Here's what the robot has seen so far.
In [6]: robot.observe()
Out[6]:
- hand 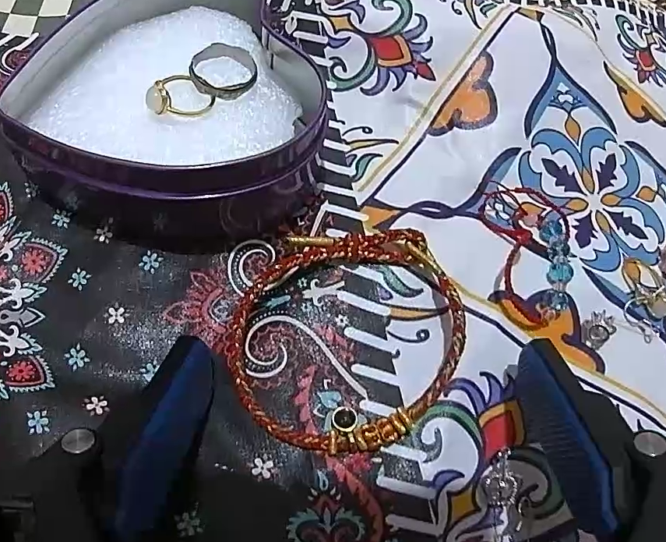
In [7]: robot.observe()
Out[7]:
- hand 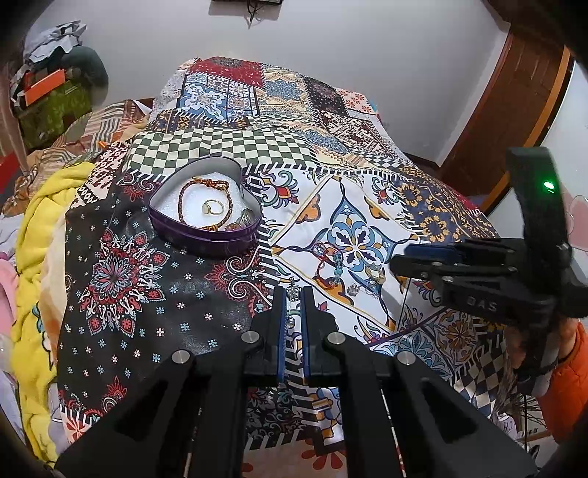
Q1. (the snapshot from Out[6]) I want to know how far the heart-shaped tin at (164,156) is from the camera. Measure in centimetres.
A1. about 11.7 centimeters

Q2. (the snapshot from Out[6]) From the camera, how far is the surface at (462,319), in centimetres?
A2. about 13.0 centimeters

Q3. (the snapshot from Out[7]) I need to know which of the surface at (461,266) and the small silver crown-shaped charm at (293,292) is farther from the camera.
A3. the small silver crown-shaped charm at (293,292)

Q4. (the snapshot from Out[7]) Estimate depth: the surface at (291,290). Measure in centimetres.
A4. about 18.3 centimeters

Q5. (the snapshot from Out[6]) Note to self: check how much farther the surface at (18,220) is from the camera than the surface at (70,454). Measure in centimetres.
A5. about 6.0 centimeters

